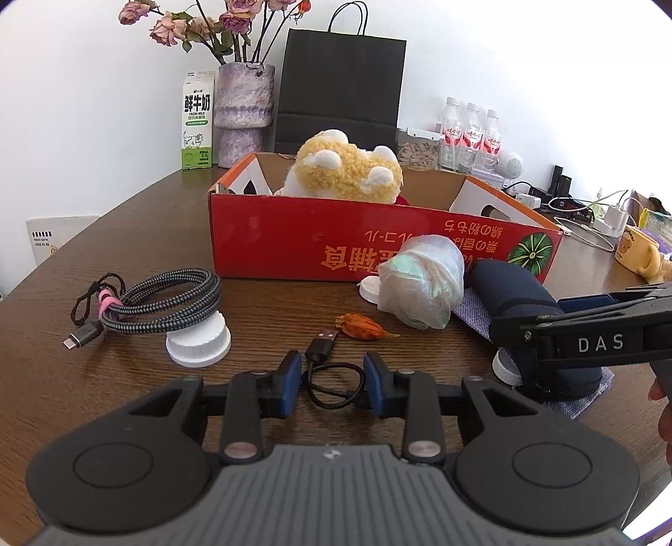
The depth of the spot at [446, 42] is 584 mm.
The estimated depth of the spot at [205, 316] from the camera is 171 mm.
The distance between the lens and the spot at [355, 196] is 282 mm.
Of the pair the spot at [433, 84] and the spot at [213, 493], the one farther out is the spot at [433, 84].
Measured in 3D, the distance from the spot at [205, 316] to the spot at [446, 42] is 829 mm.
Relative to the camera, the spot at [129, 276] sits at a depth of 235 mm.
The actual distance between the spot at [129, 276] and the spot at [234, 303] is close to 110 mm.
